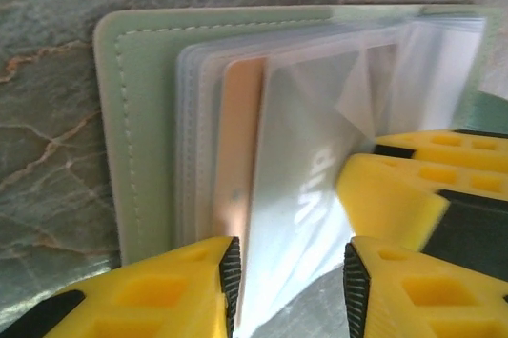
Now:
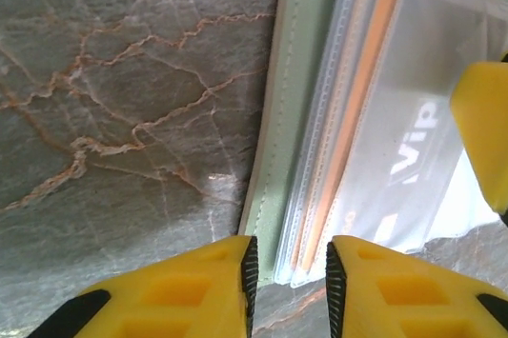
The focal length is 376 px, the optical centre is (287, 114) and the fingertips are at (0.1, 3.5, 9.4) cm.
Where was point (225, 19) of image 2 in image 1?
[50, 51]
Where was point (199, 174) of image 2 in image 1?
[74, 235]
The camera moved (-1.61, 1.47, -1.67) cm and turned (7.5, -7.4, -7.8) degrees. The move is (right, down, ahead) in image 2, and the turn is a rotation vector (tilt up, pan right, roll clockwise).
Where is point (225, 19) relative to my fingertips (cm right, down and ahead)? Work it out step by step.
Match in image 1: (50, 51)
Lens distortion: small
Corrected for the turn = (50, 51) rotated by (-7.5, 7.4, 7.8) degrees = (123, 77)
Parallax in x = 123 - 225 = -102 px
Pixels from centre = 123 - 287 = -164 px
Depth = (focal length * move right - pixels from centre * move ahead) / parallax = (376 * (-1.61) - (-164) * (-1.67)) / (-102) = (-605.36 - 273.88) / (-102) = -879.24 / (-102) = 8.6 cm
Right of the camera = (x - centre x) * depth / focal length = (225 - 287) * 8.6 / 376 = -1.4 cm
Down from the camera = (y - centre y) * depth / focal length = (19 - 114) * 8.6 / 376 = -2.2 cm
From the fingertips = (right, down, depth) - fingertips = (-1.4, -2.2, 8.6) - (0.1, 3.5, 9.4) = (-1.5, -5.7, -0.8) cm
If I closed now, would that point be between the fingertips? no
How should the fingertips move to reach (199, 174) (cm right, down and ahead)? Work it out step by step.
Match in image 1: (74, 235)
Lens distortion: small
Corrected for the turn = (74, 235) rotated by (-7.5, 7.4, 7.8) degrees = (109, 255)
Parallax in x = 109 - 199 = -90 px
Pixels from centre = 109 - 287 = -178 px
Depth = (focal length * move right - pixels from centre * move ahead) / parallax = (376 * (-1.61) - (-178) * (-1.67)) / (-90) = (-605.36 - 297.26) / (-90) = -902.62 / (-90) = 10.0 cm
Right of the camera = (x - centre x) * depth / focal length = (199 - 287) * 10.0 / 376 = -2.3 cm
Down from the camera = (y - centre y) * depth / focal length = (174 - 114) * 10.0 / 376 = 1.6 cm
From the fingertips = (right, down, depth) - fingertips = (-2.3, 1.6, 10.0) - (0.1, 3.5, 9.4) = (-2.4, -1.9, 0.6) cm
If I closed now, would that point be between the fingertips? maybe
